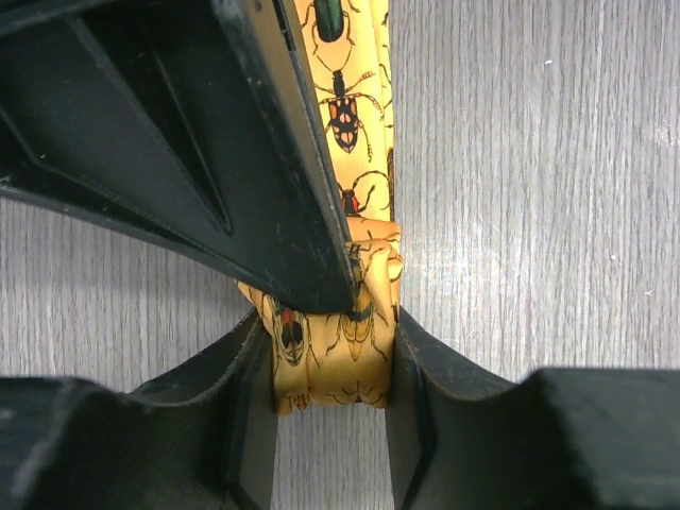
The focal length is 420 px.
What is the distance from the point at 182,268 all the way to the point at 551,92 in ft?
0.495

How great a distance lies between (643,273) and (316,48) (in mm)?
140

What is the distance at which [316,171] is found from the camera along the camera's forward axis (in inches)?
3.08

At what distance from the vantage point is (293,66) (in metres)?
0.075

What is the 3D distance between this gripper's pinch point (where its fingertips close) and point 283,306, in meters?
0.042

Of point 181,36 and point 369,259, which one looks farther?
point 369,259

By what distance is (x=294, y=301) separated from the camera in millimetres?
103

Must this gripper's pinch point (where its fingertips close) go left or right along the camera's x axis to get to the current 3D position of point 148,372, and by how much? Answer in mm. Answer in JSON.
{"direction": "left", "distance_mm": 69}

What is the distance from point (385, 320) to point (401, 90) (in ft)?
0.292

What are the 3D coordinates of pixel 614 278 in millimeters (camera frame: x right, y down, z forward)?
(101, 8, 153)

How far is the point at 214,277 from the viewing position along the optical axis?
0.154 metres

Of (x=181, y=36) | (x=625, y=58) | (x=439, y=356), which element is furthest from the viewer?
(x=625, y=58)

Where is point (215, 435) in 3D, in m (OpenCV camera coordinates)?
(-0.018, 0.026, 0.061)

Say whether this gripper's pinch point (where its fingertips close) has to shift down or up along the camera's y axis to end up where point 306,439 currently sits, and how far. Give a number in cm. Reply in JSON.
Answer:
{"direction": "down", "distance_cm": 4.9}

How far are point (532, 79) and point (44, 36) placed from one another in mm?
149

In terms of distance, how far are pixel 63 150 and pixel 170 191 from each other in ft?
0.068

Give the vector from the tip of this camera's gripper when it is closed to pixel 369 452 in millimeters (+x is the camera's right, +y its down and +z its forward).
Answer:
(14, 54, 5)

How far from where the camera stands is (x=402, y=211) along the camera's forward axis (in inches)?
6.02

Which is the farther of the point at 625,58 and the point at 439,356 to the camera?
the point at 625,58

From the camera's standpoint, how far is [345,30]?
0.361ft

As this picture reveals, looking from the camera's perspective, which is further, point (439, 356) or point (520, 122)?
point (520, 122)

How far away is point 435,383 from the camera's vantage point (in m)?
0.071

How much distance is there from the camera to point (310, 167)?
76 millimetres

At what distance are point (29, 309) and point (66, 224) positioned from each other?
0.114ft

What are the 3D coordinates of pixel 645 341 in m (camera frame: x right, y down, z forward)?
(0.113, 0.031, 0.153)

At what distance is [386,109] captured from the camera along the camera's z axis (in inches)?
4.55

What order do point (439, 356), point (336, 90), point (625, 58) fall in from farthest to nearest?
point (625, 58)
point (336, 90)
point (439, 356)
